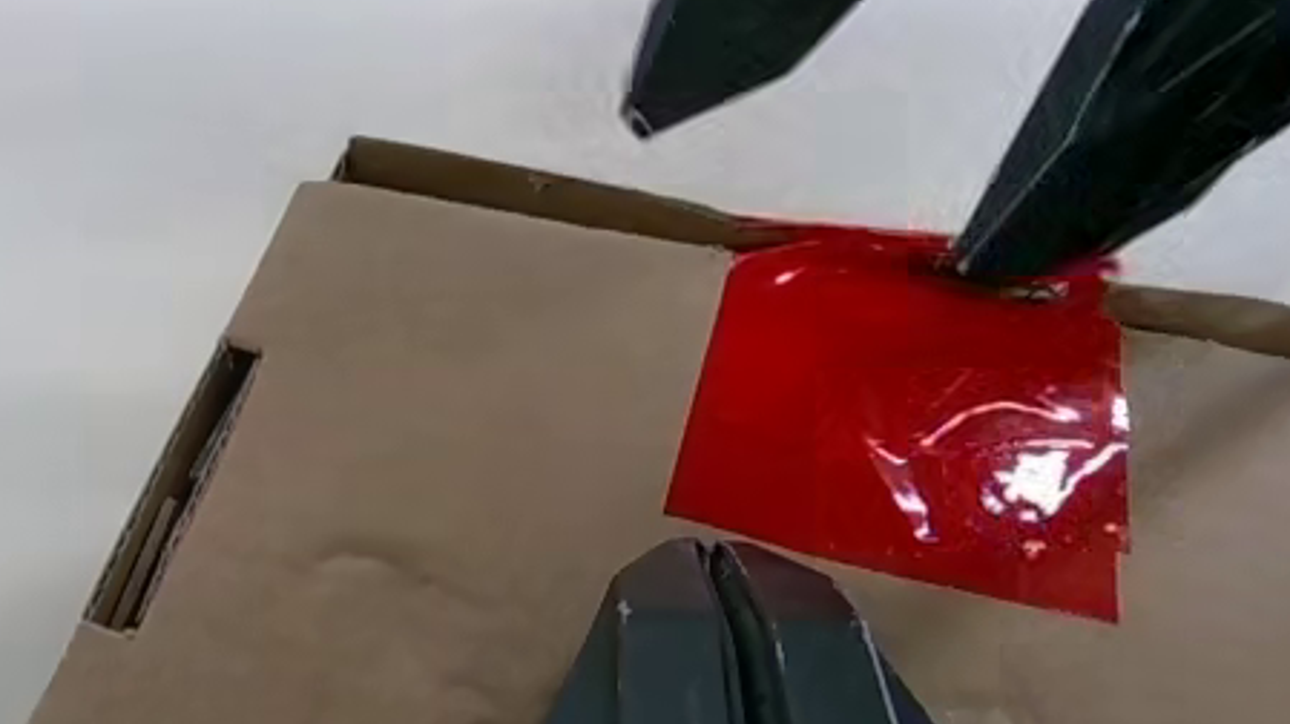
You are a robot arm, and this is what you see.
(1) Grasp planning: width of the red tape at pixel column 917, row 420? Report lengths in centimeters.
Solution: 4.4 centimeters
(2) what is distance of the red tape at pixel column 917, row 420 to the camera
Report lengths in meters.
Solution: 0.115 meters
